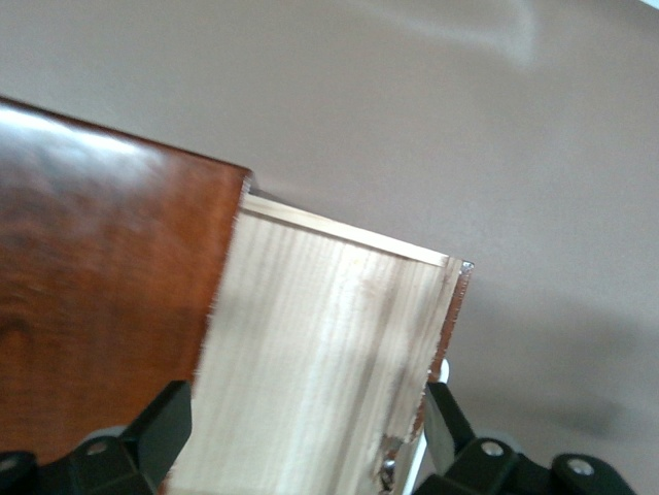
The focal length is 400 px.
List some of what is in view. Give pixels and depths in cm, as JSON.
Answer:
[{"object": "drawer", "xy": [320, 352], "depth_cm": 34.0}, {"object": "box", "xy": [104, 278], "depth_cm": 22.1}]

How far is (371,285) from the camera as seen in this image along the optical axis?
0.339m

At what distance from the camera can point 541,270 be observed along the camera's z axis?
1.642ft

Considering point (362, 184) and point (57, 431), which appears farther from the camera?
point (362, 184)

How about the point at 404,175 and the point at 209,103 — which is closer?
the point at 209,103

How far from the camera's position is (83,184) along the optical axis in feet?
0.708

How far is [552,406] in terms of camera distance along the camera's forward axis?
20.43 inches

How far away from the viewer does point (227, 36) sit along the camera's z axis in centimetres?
41.9

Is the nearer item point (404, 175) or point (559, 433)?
point (404, 175)

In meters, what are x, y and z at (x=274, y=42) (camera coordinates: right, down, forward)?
(-0.063, -0.225, 0.427)

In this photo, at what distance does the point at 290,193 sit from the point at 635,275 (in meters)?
0.463

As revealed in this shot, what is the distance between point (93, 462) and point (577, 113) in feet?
1.895

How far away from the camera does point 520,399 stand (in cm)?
51.1

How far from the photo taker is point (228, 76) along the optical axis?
42.3cm

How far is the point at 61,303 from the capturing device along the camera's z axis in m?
0.219

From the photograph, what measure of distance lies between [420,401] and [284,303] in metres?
0.130

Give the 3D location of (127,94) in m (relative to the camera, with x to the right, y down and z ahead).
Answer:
(-0.212, -0.163, 0.409)
